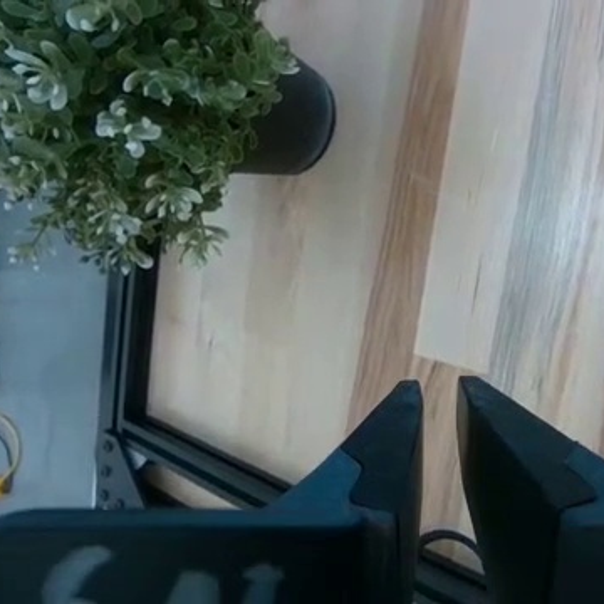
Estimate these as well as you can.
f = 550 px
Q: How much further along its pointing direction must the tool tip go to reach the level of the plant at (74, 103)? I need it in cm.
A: 8.4
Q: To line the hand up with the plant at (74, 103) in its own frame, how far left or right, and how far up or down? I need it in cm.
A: left by 10.8, up by 5.8
